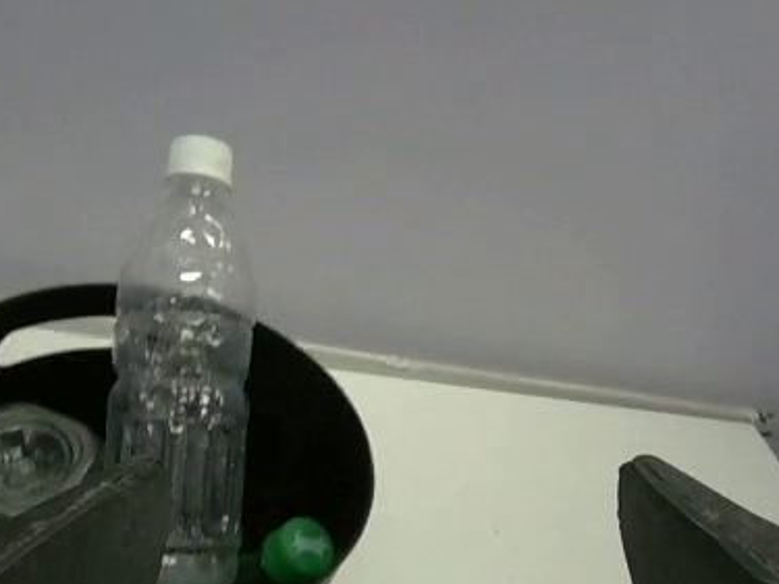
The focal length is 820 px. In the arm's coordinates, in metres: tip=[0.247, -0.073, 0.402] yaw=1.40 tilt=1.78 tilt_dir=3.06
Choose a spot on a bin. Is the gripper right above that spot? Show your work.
Bin: pixel (275, 427)
Going straight down, the gripper lands: below the picture
Offset right in the picture ≈ -0.002 m
Offset up in the picture ≈ 0.220 m
Picture right, in the arm's axes = (cos(yaw), sin(yaw)) = (cos(1.40), sin(1.40)) = (0.170, 0.985)
Picture up, in the arm's axes = (-sin(yaw), cos(yaw)) = (-0.985, 0.170)
Move = offset right · picture right + offset up · picture up = -0.002 · (0.170, 0.985) + 0.220 · (-0.985, 0.170) = (-0.217, 0.035) m
Goal = tip + move = (0.247, -0.073) + (-0.217, 0.035) = (0.030, -0.038) m
Distance to move = √((-0.217)² + 0.035²) = 0.220 m
Lined up (within 0.02 m)? 0.220 ≥ 0.02, so no
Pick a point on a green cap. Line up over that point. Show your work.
Green cap: pixel (300, 547)
Going straight down, the gripper lands: below the picture
Offset right in the picture ≈ 0.018 m
Offset up in the picture ≈ 0.134 m
Picture right, in the arm's axes = (cos(yaw), sin(yaw)) = (cos(1.40), sin(1.40)) = (0.170, 0.985)
Picture up, in the arm's axes = (-sin(yaw), cos(yaw)) = (-0.985, 0.170)
Move = offset right · picture right + offset up · picture up = 0.018 · (0.170, 0.985) + 0.134 · (-0.985, 0.170) = (-0.129, 0.041) m
Goal = tip + move = (0.247, -0.073) + (-0.129, 0.041) = (0.118, -0.032) m
Distance to move = √((-0.129)² + 0.041²) = 0.135 m
Lined up already (within 0.02 m)? 0.135 ≥ 0.02, so no
